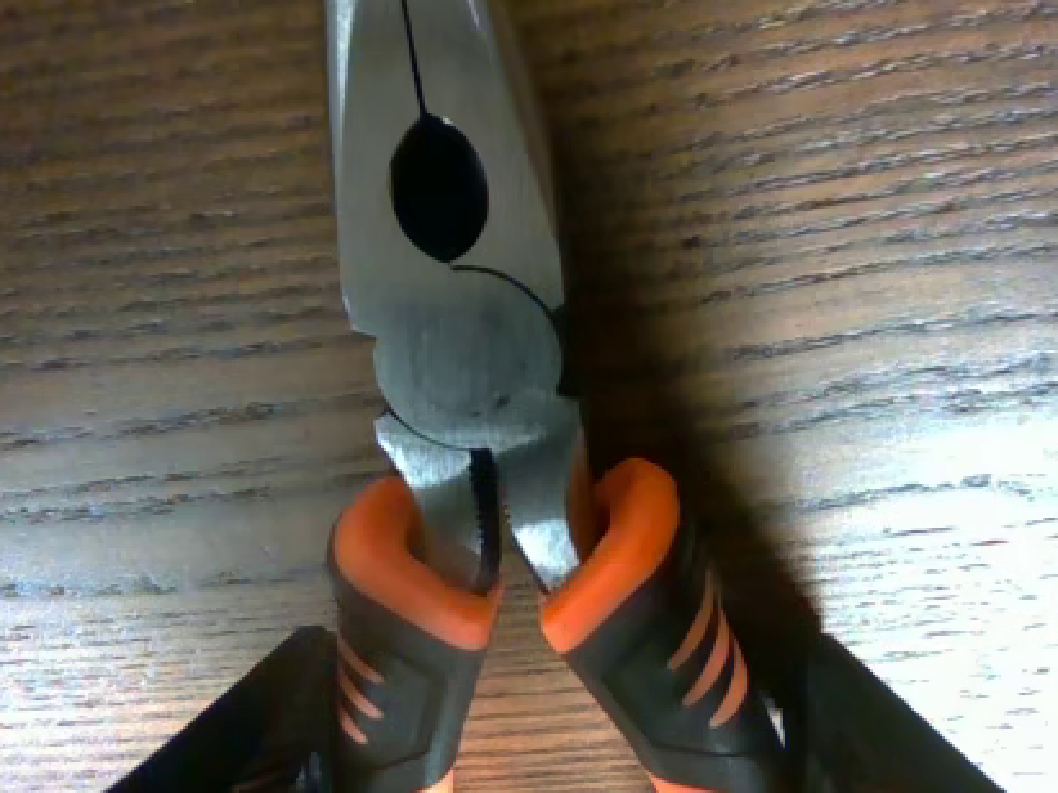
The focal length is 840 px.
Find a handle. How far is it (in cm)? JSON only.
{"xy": [634, 624], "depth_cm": 7.8}
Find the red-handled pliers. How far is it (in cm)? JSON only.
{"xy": [446, 207], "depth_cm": 7.2}
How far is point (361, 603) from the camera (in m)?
0.08
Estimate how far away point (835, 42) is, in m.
0.07
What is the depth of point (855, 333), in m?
0.08
